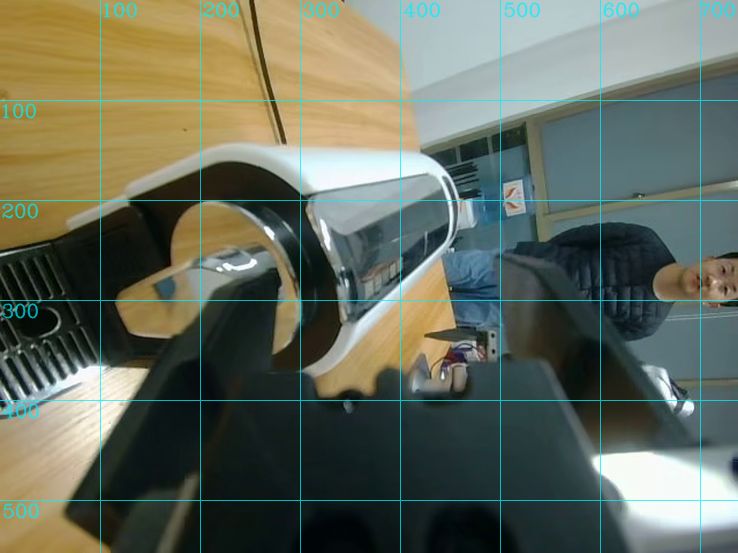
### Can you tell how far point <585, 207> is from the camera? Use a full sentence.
The photo places point <585, 207> at a depth of 2.01m.

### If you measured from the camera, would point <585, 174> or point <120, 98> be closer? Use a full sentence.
Between point <585, 174> and point <120, 98>, the lens is nearest to point <120, 98>.

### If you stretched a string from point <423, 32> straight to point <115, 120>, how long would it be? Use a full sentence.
Going straight from point <423, 32> to point <115, 120> covers 2.20m.

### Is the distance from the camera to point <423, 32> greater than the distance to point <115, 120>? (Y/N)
Y

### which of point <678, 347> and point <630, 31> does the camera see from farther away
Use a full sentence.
Between point <678, 347> and point <630, 31>, the one lying at greater depth is point <678, 347>.

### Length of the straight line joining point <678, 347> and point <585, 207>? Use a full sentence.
The distance separating point <678, 347> and point <585, 207> is roughly 1.04m.

